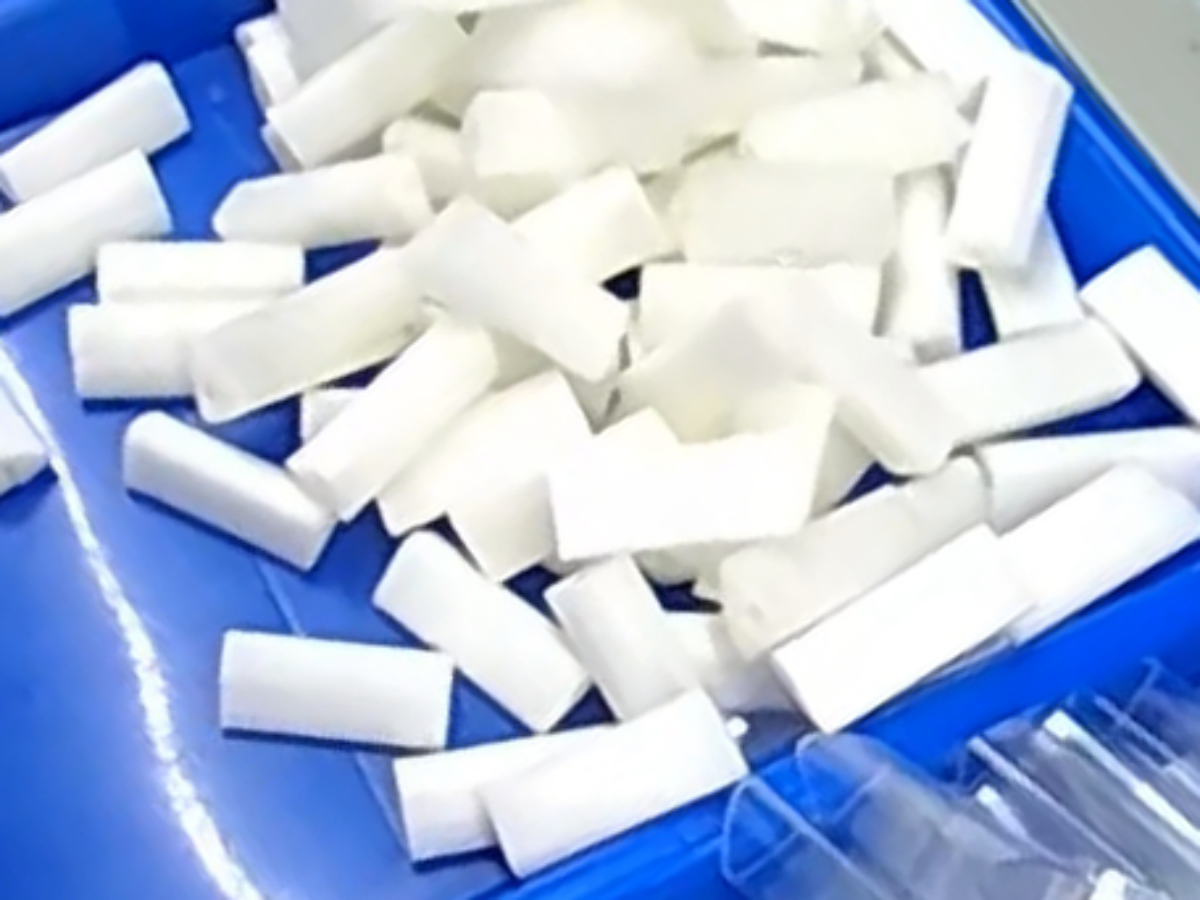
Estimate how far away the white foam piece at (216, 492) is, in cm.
39.1
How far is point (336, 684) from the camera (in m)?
0.360
